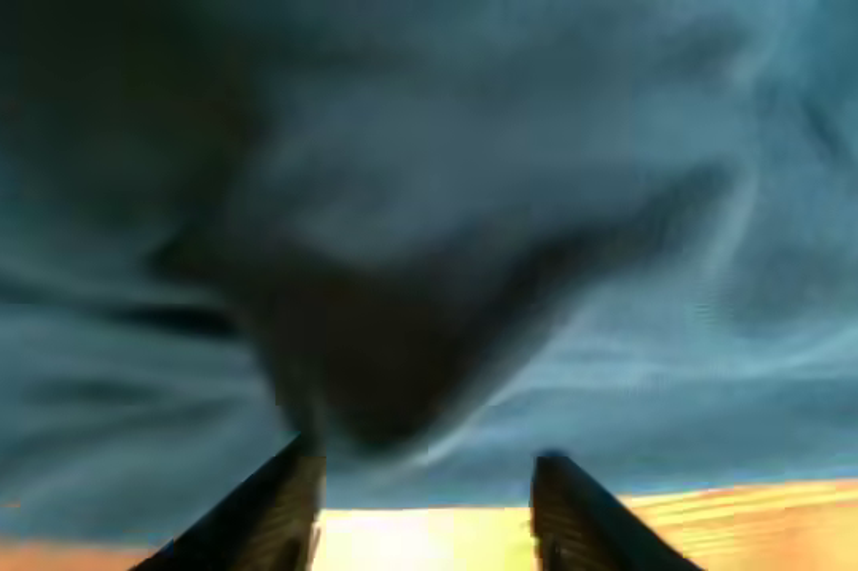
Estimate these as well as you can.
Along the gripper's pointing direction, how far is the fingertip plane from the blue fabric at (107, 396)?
approx. 5.1 cm
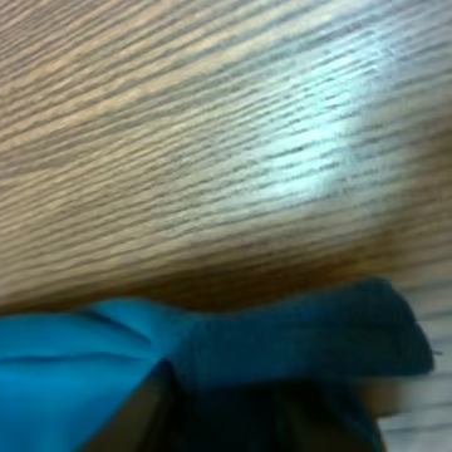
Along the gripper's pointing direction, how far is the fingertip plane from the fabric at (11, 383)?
approx. 7.3 cm
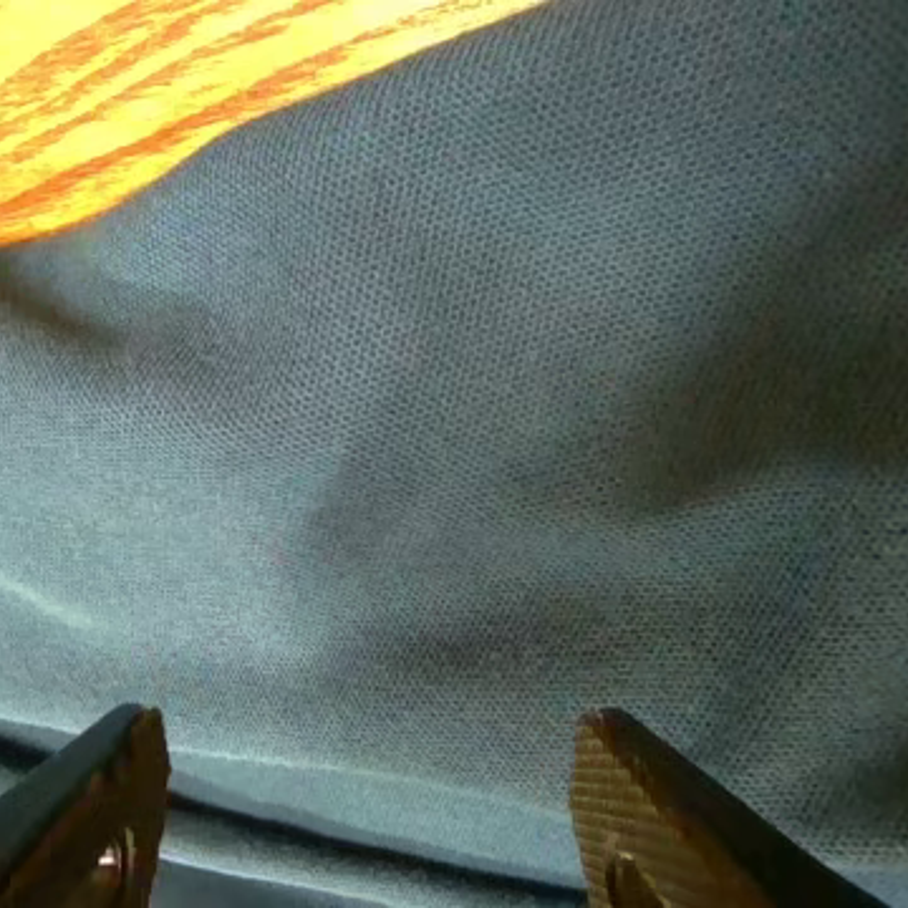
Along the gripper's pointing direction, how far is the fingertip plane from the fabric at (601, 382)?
approx. 4.4 cm
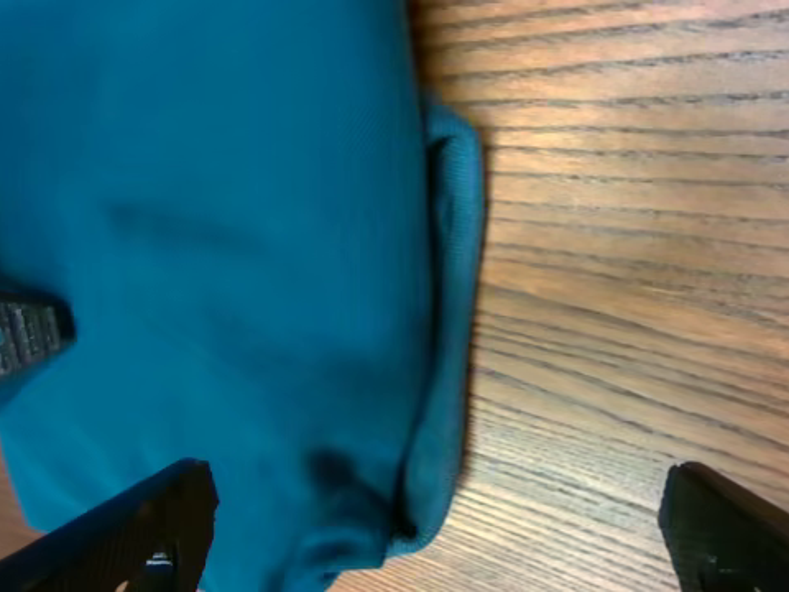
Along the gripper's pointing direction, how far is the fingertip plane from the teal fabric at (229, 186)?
approx. 10.4 cm
